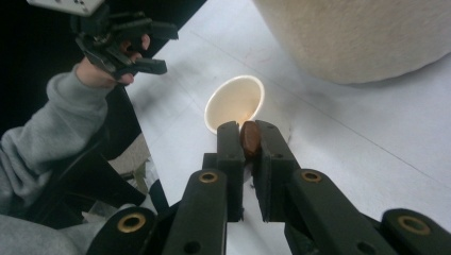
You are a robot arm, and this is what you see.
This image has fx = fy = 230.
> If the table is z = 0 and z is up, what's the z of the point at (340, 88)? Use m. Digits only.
0.000
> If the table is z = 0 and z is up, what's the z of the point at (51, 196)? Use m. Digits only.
0.024
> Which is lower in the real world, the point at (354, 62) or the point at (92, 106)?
point at (354, 62)
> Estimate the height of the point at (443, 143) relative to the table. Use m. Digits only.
0.000
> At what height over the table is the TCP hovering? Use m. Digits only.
0.118
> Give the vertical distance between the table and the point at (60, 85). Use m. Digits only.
0.127
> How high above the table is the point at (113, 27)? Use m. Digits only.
0.133
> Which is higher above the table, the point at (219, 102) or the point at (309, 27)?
point at (309, 27)
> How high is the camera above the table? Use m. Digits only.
0.203
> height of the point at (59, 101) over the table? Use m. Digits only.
0.116
